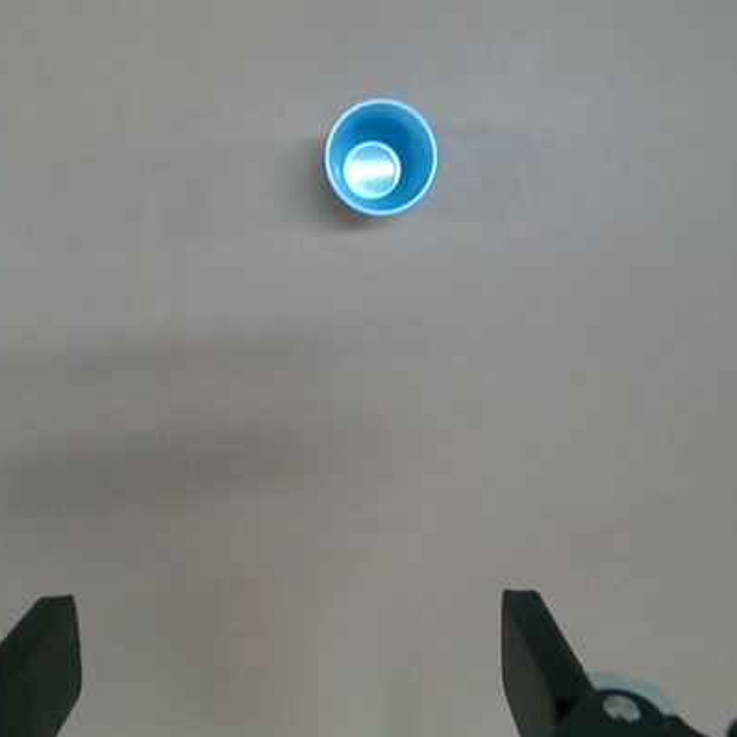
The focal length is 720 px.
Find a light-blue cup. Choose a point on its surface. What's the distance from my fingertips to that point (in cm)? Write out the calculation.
Where the fingertips would meet: at (290, 604), depth ≈ 16.4 cm
Light-blue cup: at (380, 147), depth ≈ 60.2 cm
Ahead = object depth - fingertip depth = 60.2 - 16.4 = 43.8 cm
Right of the fingertips ≈ 4.6 cm
Down from the fingertips ≈ -22.5 cm
Straight-line distance = √(ahead² + right² + down²) = √(43.8² + 4.6² + (-22.5)²) = 49.5 cm
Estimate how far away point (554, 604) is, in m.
0.667
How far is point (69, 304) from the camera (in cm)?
62.3
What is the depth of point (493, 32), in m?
0.593
